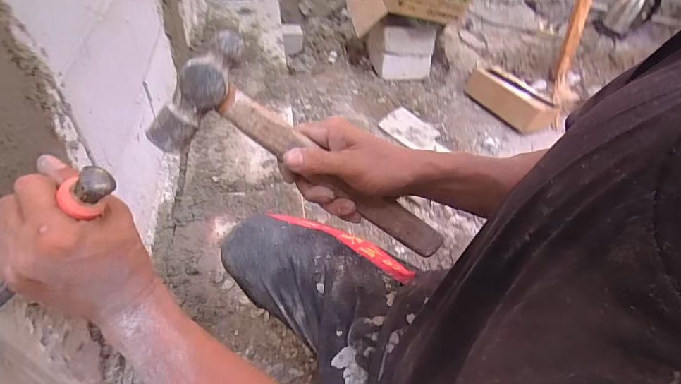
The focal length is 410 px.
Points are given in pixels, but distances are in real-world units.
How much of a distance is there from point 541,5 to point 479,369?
2.10m

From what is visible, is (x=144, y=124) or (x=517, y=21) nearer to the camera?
(x=144, y=124)

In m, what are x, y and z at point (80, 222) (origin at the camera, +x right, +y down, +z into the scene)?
(-0.184, 0.021, 0.287)

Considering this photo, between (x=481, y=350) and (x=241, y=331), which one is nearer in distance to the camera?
(x=481, y=350)

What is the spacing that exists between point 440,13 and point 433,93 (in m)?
0.30

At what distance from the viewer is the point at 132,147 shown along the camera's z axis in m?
0.82

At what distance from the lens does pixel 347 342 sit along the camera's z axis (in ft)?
1.75

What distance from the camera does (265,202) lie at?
3.276 feet

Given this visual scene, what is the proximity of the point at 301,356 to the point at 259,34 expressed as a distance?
1.28 m

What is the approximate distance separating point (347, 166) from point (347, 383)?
31.8 cm

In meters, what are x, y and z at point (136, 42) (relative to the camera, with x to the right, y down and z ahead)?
(-0.433, -0.317, 0.861)

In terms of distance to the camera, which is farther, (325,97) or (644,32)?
(644,32)

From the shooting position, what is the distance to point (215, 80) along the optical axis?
32.5 cm

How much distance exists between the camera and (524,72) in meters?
1.64

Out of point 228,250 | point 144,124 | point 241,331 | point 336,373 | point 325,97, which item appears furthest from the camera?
point 325,97

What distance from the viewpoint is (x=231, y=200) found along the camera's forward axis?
100.3cm

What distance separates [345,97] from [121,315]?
116.5 cm

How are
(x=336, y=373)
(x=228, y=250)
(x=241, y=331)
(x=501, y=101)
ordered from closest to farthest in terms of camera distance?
(x=336, y=373), (x=228, y=250), (x=241, y=331), (x=501, y=101)

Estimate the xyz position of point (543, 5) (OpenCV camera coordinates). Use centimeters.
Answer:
(95.0, -87.1, 189.4)

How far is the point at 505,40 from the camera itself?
1688 mm

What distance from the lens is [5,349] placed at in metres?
0.38

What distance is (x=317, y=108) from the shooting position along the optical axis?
4.406ft

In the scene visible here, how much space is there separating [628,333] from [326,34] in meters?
1.89
